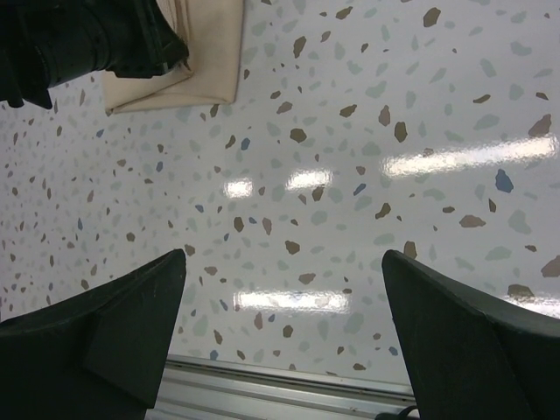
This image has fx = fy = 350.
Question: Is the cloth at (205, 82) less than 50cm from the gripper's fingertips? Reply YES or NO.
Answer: YES

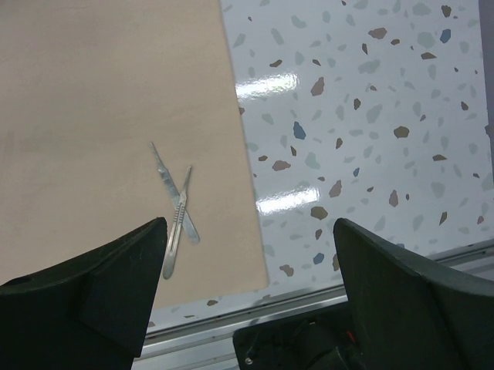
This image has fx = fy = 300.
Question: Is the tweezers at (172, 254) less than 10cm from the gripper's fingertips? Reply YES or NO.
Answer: NO

